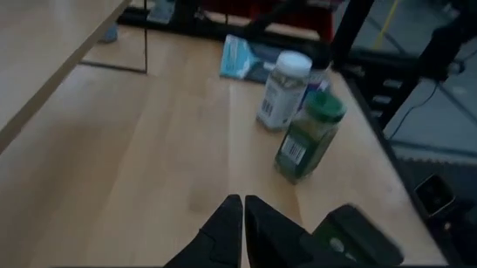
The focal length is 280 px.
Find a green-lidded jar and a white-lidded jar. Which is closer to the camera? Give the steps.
Green-lidded jar: pixel (314, 126), depth ≈ 30.5 cm
White-lidded jar: pixel (289, 77), depth ≈ 36.9 cm
Depths: 30.5 < 36.9
Closer: green-lidded jar
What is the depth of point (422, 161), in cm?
175.8
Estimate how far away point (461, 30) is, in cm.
59.1
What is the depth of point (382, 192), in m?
0.37
